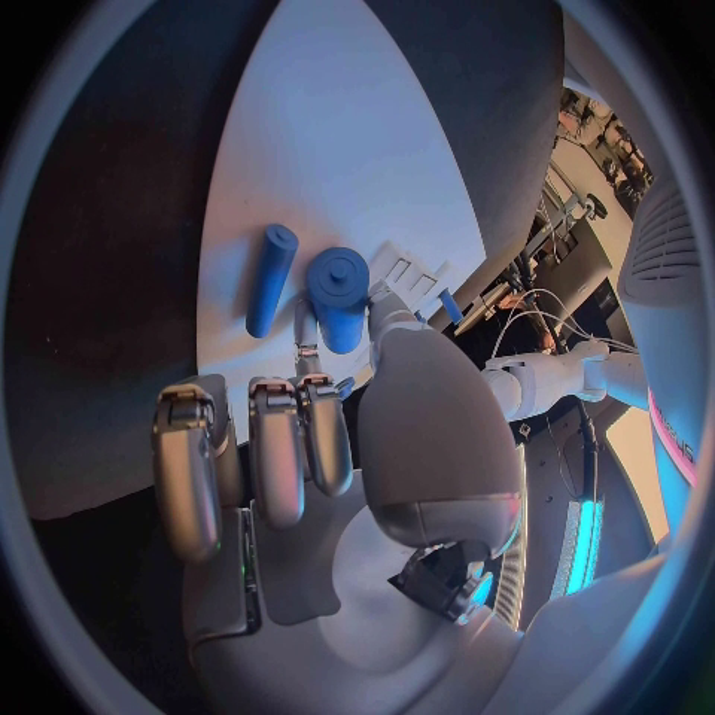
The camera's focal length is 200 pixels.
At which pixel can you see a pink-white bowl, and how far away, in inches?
There isn't a pink-white bowl in this view.

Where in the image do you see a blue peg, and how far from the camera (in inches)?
x=271, y=279, 3.1 inches

